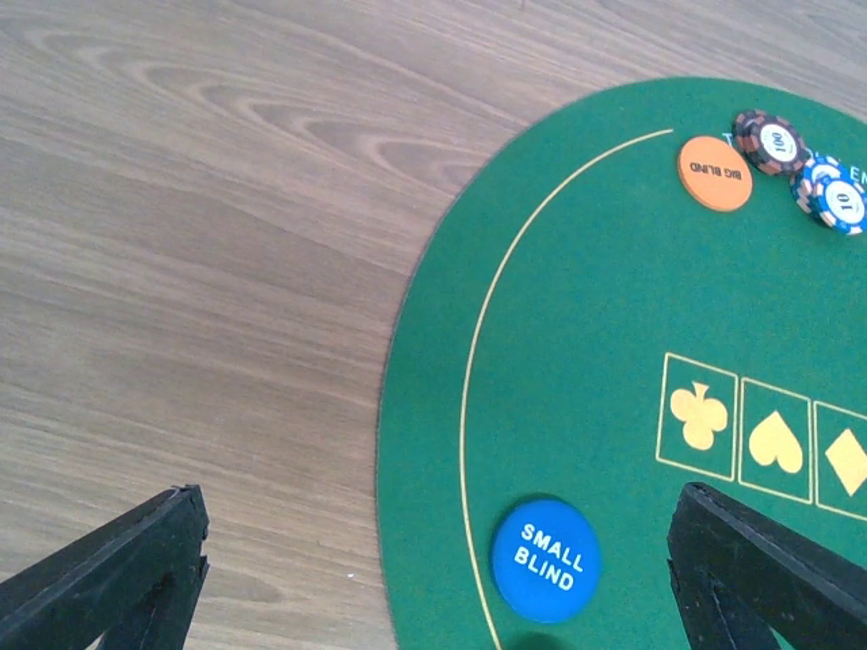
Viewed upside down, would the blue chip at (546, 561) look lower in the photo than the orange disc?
no
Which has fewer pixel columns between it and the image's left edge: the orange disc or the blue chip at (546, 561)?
the blue chip
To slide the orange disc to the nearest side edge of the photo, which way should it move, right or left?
right
